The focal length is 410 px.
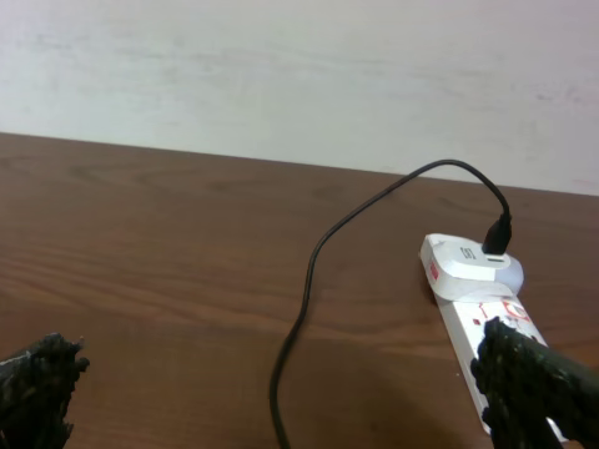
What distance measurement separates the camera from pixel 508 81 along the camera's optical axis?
0.550 m

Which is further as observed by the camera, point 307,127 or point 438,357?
point 307,127

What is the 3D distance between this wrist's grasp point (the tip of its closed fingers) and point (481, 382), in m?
0.051

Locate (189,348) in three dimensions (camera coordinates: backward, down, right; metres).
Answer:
(-0.300, 0.094, -0.084)

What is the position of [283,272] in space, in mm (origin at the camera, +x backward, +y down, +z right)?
(-387, 46, -16)

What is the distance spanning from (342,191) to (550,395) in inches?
18.78

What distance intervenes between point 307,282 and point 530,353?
299mm

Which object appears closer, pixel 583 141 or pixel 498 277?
pixel 498 277

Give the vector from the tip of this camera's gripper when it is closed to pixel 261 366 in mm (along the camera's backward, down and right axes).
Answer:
(-199, 68, -20)

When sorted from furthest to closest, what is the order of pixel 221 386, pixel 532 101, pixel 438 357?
pixel 532 101, pixel 438 357, pixel 221 386

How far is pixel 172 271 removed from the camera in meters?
0.373

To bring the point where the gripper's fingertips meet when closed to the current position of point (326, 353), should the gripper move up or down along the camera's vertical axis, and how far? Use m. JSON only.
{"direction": "down", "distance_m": 0.064}

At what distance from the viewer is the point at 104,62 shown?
54.4 centimetres

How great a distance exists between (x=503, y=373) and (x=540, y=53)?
571mm

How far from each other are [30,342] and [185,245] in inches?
6.43

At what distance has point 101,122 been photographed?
58.9 centimetres

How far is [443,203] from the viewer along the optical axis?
0.544 m

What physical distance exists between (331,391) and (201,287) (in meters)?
0.146

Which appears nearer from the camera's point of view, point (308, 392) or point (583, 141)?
point (308, 392)

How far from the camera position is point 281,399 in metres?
0.273

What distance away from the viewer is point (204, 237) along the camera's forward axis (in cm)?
42.4

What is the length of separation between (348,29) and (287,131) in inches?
6.13

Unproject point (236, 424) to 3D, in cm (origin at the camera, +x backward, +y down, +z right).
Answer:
(-25.3, 12.7, -4.0)

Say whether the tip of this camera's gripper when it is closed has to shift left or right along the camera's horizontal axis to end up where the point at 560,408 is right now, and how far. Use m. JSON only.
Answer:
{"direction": "right", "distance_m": 0.053}

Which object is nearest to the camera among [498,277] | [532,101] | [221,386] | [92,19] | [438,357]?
[221,386]

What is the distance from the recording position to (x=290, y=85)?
0.556m

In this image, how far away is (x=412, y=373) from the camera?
0.304 metres
